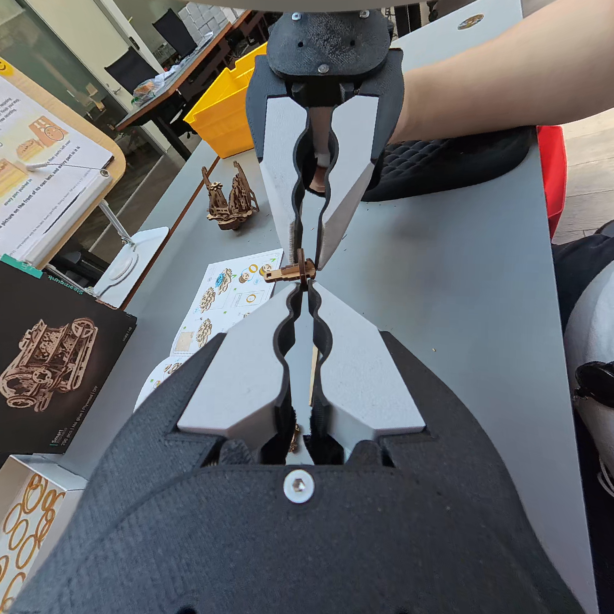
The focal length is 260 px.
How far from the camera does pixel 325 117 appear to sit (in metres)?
0.170

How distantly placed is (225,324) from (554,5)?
413mm

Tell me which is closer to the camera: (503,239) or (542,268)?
(542,268)

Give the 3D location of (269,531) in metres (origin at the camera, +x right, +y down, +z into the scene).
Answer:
(-0.006, 0.039, 0.044)

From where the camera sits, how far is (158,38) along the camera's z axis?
13.750 feet

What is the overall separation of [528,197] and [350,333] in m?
0.247

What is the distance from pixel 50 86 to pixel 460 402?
5.282 m

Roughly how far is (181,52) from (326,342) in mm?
4245

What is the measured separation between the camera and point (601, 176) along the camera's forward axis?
93.8cm

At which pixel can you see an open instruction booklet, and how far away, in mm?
(232, 299), 340 mm

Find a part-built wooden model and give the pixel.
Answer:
(230, 207)

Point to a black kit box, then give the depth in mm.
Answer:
(50, 358), 325 mm

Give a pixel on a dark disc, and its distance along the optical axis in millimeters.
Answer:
(301, 262), 135 millimeters

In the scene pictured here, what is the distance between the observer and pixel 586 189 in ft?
3.076

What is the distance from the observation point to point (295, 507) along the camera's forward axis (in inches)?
1.88

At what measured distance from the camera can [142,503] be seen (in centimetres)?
4.8

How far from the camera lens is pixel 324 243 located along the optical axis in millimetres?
141

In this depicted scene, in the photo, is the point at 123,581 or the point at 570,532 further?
the point at 570,532

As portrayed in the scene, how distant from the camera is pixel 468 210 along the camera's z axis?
248 millimetres

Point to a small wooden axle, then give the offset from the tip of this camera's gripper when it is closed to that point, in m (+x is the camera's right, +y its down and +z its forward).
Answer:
[282, 273], offset (-0.013, -0.004, -0.011)

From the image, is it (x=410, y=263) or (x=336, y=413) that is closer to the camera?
(x=336, y=413)

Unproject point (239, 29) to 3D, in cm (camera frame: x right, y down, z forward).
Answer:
(-65.1, -265.5, 246.8)

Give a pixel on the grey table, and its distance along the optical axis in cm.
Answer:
(432,299), 22.1 cm
